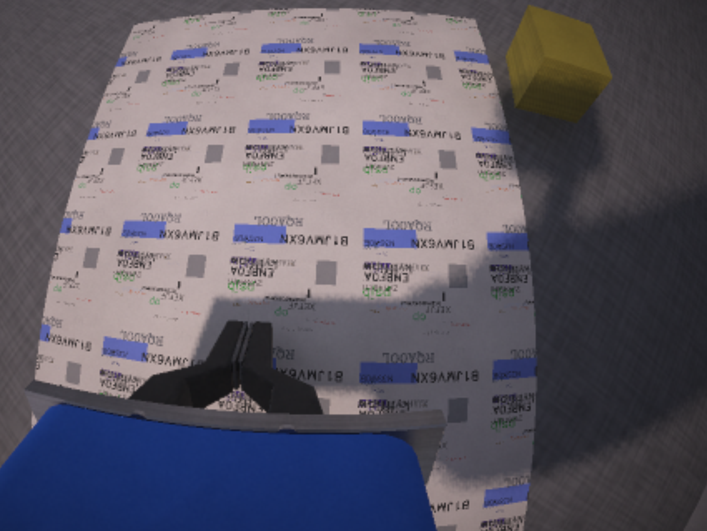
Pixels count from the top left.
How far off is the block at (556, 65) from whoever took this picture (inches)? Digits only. 5.5
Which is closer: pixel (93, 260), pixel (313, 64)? pixel (93, 260)
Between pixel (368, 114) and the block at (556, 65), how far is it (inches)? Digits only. 3.6
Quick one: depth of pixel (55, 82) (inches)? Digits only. 6.5
